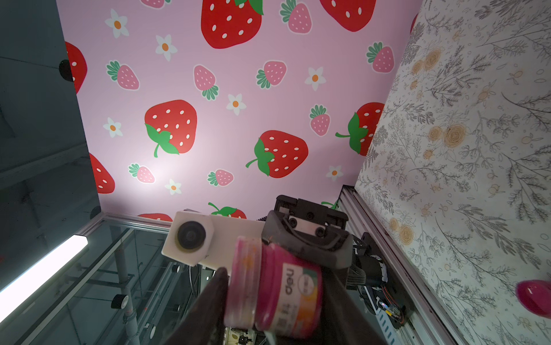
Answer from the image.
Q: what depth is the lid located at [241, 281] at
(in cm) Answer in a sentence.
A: The lid located at [241, 281] appears at a camera distance of 7.3 centimetres.
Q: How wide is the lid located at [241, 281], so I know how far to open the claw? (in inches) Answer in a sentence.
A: Width-wise, the lid located at [241, 281] comes in at 0.4 inches.
